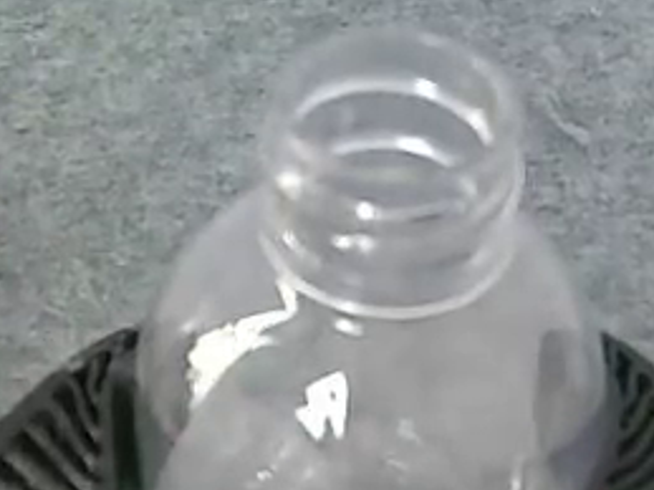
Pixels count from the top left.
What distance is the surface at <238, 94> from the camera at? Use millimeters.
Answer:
~422 millimeters
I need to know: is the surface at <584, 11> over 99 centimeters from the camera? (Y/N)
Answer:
N
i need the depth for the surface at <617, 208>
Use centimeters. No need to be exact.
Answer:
~39 centimeters
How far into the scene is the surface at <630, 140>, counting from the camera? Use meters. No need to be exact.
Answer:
~0.41 meters
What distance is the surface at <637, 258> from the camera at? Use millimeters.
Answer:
~380 millimeters
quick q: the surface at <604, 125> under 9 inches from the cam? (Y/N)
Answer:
N
